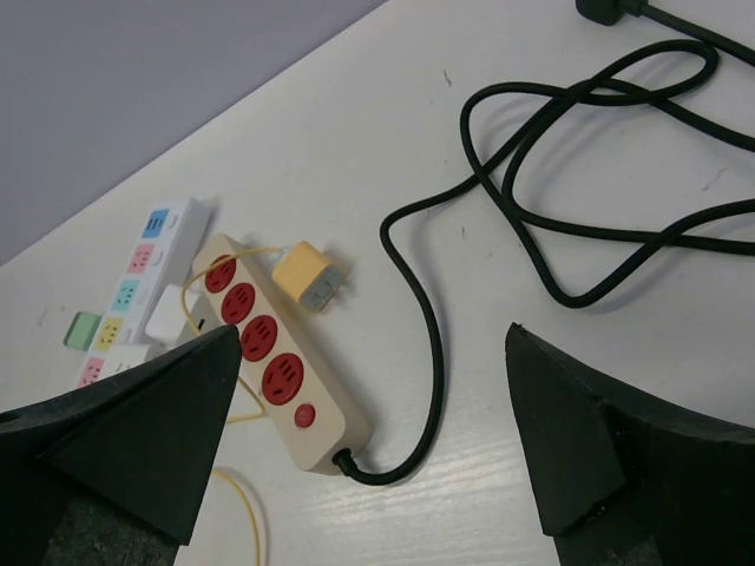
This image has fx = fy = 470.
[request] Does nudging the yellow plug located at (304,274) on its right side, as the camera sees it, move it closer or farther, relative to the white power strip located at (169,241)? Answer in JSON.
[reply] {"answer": "closer"}
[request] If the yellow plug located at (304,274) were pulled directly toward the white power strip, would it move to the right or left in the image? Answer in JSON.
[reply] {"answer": "left"}
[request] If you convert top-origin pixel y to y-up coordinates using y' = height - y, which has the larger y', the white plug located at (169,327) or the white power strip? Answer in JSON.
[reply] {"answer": "the white power strip"}
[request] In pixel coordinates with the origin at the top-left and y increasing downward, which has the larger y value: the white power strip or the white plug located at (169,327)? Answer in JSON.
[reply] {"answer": "the white plug"}
